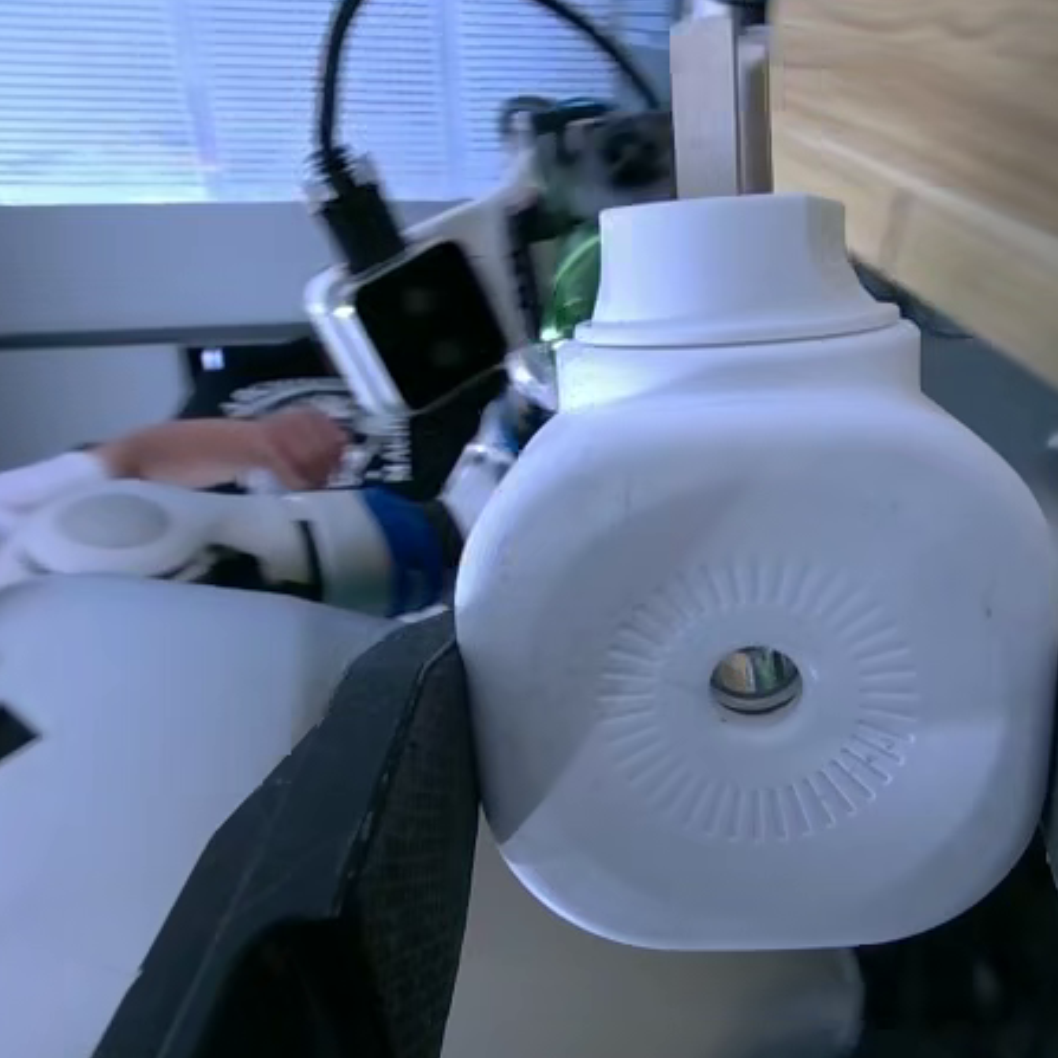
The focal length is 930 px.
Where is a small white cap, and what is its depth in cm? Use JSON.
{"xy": [720, 268], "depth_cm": 8.4}
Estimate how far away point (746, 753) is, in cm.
9.0
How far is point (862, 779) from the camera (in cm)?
9.0
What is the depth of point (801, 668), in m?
0.087
